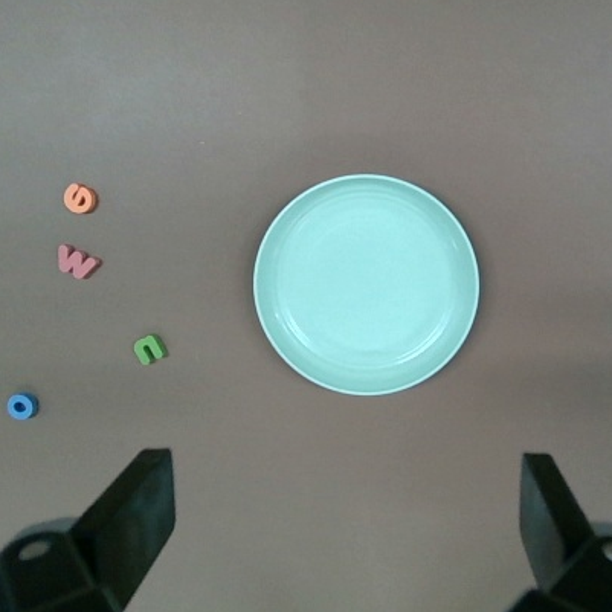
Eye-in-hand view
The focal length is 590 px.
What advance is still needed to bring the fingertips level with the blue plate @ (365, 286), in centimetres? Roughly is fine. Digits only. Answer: 38
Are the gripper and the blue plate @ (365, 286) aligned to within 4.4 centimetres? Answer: Yes.
